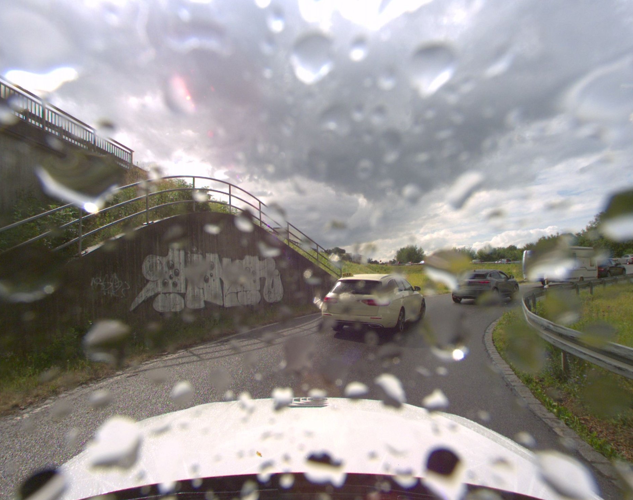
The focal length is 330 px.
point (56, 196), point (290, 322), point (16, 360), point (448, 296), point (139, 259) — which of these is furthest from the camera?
point (448, 296)

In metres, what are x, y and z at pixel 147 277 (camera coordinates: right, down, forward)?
(-4.55, 0.72, 8.44)

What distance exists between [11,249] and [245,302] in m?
7.19

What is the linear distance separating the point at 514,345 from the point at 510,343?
8cm

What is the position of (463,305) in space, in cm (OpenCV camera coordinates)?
(618, 239, 1432)

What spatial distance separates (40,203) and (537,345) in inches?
481

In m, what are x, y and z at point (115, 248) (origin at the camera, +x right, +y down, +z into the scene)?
(-4.91, -0.04, 7.66)

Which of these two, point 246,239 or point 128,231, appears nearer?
point 128,231

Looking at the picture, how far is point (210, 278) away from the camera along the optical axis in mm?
10814

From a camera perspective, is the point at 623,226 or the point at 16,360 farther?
the point at 623,226

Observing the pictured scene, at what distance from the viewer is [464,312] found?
11976mm

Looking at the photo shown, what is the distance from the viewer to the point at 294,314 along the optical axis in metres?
11.3

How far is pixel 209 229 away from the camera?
11.0 metres

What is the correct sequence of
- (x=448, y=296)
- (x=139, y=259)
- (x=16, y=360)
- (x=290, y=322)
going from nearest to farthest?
(x=16, y=360) → (x=139, y=259) → (x=290, y=322) → (x=448, y=296)

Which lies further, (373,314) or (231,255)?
(231,255)

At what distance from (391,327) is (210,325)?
5031 millimetres

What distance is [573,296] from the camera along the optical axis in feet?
50.2

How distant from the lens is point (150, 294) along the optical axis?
853 centimetres

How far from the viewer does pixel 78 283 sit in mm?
6655

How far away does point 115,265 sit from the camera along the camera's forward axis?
7615 mm

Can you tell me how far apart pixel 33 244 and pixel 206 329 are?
452 centimetres

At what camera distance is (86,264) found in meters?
6.88

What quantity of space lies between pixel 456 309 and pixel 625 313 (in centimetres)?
483
